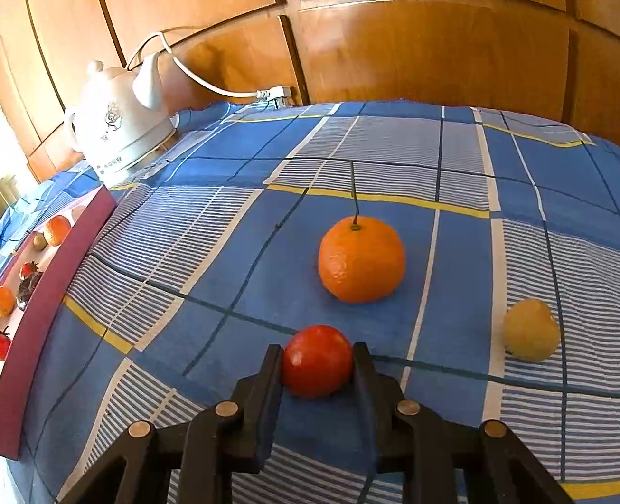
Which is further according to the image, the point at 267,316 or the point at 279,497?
the point at 267,316

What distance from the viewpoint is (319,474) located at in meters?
0.085

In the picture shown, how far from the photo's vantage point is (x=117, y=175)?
35.3cm

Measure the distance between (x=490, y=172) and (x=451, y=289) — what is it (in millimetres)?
125

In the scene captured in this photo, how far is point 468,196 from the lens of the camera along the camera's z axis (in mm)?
178

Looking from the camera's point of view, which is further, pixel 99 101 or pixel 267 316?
pixel 99 101

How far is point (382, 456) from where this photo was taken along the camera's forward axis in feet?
0.196

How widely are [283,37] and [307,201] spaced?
311 mm

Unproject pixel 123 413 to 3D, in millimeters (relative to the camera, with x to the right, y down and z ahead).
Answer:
(-97, 80, 109)

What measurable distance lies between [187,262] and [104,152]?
29.4cm

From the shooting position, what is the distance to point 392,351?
0.384ft

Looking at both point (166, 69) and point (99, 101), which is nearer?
point (99, 101)

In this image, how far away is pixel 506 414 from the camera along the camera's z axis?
8.3 centimetres

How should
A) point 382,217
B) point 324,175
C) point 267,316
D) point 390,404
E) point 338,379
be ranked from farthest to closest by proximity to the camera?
point 324,175 > point 382,217 > point 267,316 > point 338,379 > point 390,404

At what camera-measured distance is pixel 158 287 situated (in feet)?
0.569

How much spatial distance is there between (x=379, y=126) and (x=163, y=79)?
44.6 centimetres

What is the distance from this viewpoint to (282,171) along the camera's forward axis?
0.245 m

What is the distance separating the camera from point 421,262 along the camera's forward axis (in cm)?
14.9

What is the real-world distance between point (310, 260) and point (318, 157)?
0.122 m

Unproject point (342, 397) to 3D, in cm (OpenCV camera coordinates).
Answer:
(1.3, 5.8, 10.7)

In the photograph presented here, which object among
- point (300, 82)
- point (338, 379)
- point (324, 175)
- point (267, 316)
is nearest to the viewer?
point (338, 379)

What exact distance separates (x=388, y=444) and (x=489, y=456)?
0.028 metres

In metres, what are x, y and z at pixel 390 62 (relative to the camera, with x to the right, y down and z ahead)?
(0.105, -0.255, 0.321)
